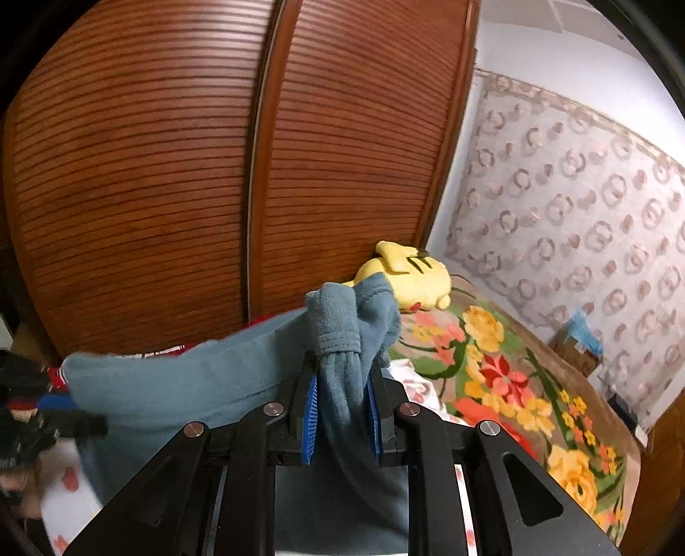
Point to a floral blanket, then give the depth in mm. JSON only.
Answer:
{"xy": [505, 377], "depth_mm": 788}

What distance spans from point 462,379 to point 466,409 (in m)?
0.113

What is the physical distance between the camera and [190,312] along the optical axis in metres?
0.668

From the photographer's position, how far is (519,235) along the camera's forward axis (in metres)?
1.503

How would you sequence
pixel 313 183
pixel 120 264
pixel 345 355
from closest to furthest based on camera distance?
1. pixel 345 355
2. pixel 120 264
3. pixel 313 183

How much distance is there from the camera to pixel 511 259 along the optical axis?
158.6cm

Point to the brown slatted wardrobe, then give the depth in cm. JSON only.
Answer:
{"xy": [171, 171], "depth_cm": 44.2}

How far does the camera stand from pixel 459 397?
0.695 m

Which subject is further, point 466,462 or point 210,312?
point 210,312

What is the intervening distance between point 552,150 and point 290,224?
1690mm

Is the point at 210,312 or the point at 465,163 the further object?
the point at 465,163

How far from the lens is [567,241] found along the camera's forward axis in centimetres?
121.7

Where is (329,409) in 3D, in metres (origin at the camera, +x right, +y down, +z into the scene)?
(-0.004, 0.045, 0.099)

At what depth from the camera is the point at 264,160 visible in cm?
53.5

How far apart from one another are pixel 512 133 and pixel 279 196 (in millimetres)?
1700

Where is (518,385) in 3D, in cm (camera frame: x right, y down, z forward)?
(62.0, 32.2, 75.6)

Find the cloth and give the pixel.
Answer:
(180,385)

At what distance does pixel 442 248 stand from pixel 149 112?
2102mm

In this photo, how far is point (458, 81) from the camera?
2.319ft

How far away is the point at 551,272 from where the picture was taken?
1355mm
